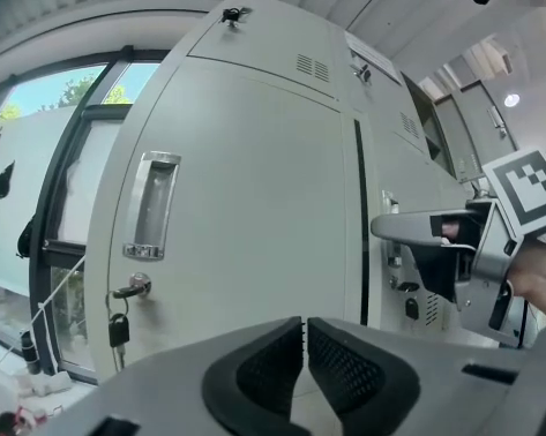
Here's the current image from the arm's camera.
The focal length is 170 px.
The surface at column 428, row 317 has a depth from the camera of 9.1 inches.
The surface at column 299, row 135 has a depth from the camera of 8.9 inches.
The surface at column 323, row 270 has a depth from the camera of 7.7 inches.
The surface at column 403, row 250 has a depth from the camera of 9.1 inches.
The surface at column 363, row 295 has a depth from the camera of 8.0 inches.
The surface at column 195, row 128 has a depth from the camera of 7.4 inches.
